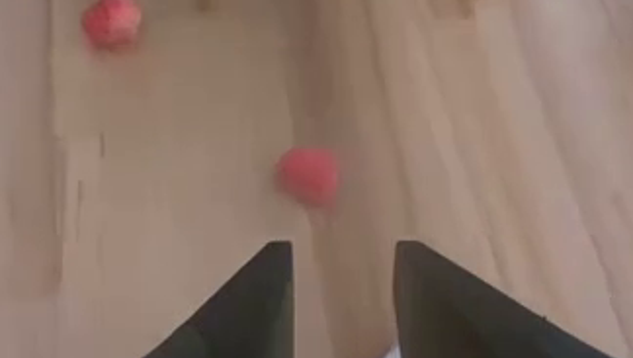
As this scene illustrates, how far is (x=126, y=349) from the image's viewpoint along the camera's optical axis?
0.257m

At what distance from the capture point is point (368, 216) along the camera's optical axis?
304mm

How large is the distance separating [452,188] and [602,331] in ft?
0.319

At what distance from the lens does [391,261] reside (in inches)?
11.74

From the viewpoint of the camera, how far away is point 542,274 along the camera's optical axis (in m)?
0.314

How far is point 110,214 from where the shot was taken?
27.6 cm

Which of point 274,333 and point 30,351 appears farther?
point 30,351

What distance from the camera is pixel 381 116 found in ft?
1.071

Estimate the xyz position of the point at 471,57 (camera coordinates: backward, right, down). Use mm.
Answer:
(-354, 86, -68)

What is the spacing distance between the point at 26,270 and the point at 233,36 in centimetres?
15.0

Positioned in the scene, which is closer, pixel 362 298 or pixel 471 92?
pixel 362 298

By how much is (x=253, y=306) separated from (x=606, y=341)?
278mm

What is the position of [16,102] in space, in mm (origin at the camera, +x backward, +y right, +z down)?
(-284, -138, -35)

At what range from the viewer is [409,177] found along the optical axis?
31.7cm

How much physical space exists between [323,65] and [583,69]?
15.6 cm

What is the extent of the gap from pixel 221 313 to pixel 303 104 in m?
0.247

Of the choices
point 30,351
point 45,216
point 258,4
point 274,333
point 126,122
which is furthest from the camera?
point 258,4

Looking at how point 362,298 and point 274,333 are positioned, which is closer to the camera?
point 274,333

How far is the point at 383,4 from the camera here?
354 millimetres

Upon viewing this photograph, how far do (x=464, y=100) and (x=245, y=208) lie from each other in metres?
0.134

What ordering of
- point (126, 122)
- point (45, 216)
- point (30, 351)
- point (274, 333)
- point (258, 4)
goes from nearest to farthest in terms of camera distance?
point (274, 333), point (30, 351), point (45, 216), point (126, 122), point (258, 4)

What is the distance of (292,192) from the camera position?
29.8 centimetres

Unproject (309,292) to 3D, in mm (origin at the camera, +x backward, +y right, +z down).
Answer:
(-284, -3, 50)
